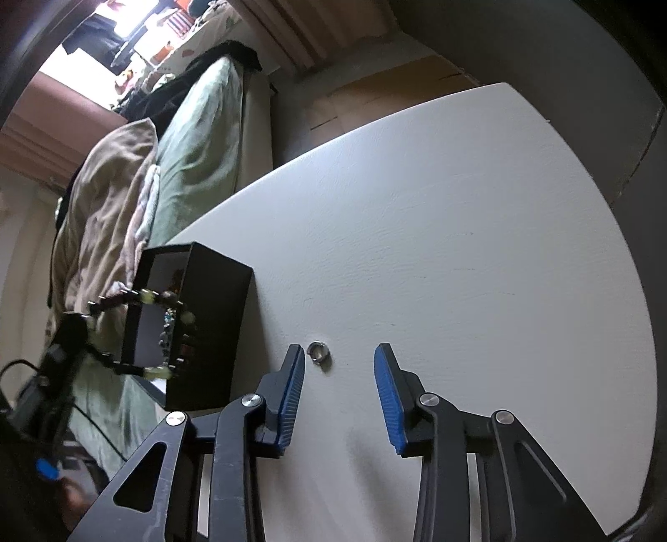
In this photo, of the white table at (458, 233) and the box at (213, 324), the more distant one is the box.
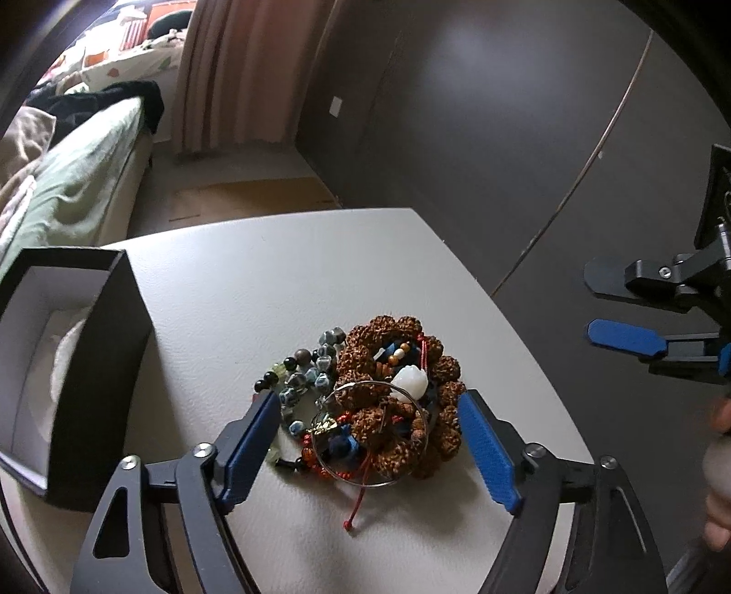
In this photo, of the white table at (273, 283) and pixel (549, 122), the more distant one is pixel (549, 122).
